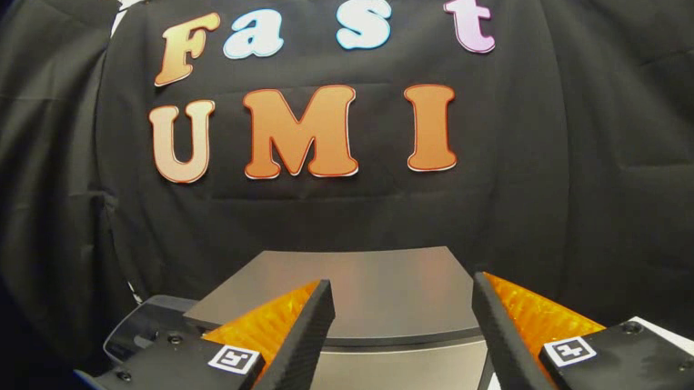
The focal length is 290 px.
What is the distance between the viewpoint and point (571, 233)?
950 millimetres

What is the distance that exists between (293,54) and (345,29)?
0.214 metres

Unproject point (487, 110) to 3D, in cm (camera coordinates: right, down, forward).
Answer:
(48.8, -33.6, 90.5)

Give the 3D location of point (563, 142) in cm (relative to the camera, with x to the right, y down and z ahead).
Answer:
(84.6, -21.5, 90.8)

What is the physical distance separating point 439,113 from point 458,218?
42.1 centimetres

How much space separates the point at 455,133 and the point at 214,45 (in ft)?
3.273

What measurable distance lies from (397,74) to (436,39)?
22.8 centimetres

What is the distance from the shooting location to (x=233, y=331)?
102 millimetres

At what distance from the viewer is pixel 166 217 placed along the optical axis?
100.4cm

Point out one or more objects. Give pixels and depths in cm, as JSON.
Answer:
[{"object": "black cloth wall", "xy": [630, 170], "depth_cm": 66.2}]

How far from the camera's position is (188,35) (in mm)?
913

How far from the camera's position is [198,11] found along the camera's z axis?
90.4 centimetres

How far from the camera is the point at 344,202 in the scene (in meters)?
0.956

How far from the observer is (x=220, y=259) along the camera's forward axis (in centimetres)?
99.8

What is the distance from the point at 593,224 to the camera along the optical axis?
84.2cm
